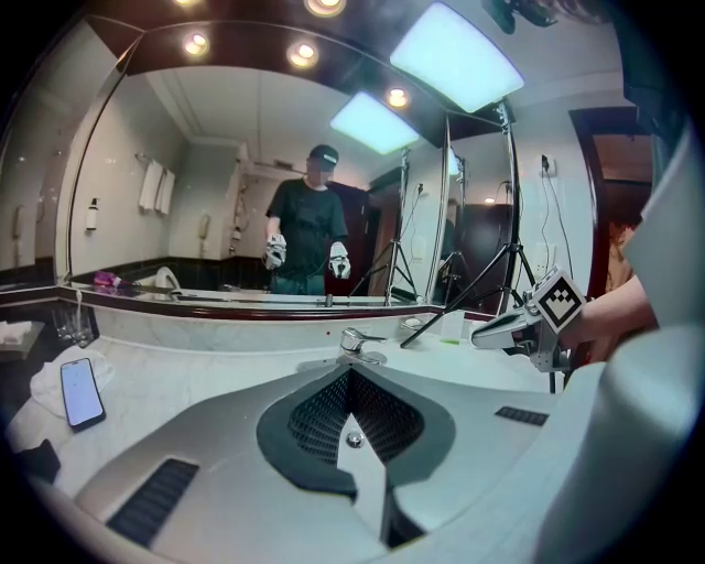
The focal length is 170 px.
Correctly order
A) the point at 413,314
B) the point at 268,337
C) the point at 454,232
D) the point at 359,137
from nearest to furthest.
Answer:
the point at 268,337 < the point at 413,314 < the point at 359,137 < the point at 454,232

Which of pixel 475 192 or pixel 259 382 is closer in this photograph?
pixel 259 382

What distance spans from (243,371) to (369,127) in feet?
3.71

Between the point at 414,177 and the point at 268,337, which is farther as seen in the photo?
the point at 414,177

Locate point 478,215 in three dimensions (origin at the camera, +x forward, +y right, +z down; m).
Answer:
(0.774, 0.755, -0.380)

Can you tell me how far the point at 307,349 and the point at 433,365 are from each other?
1.308 ft

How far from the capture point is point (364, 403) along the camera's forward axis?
3.48 inches

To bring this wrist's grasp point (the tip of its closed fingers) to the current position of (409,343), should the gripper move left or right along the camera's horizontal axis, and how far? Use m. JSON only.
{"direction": "right", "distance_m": 0.230}

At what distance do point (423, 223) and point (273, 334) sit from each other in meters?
1.09

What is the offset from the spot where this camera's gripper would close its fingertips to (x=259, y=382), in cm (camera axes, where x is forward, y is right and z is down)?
(19.8, -20.4, 17.4)

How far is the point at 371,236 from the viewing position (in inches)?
85.90

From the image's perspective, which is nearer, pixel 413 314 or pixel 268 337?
pixel 268 337

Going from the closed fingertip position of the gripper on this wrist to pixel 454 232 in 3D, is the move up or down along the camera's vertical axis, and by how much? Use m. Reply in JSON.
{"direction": "up", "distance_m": 0.341}

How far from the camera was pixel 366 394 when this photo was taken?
0.09 metres

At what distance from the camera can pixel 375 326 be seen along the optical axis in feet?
1.86

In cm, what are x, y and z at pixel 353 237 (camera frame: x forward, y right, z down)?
(205.7, 6.4, -55.5)

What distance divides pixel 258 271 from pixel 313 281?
122.2 centimetres

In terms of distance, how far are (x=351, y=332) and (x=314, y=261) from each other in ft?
2.51

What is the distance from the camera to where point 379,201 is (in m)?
1.93

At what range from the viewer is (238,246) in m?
1.76

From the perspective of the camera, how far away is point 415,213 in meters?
1.08

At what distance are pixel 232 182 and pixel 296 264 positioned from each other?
125.9 centimetres

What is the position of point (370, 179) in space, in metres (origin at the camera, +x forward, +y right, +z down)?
(1.744, 0.265, -1.193)

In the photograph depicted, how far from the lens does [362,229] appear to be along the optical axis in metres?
2.10

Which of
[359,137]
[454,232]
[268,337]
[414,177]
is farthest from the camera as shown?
[414,177]

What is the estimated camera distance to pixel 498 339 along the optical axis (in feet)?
0.67

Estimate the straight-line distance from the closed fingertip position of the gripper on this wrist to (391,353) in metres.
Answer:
0.47
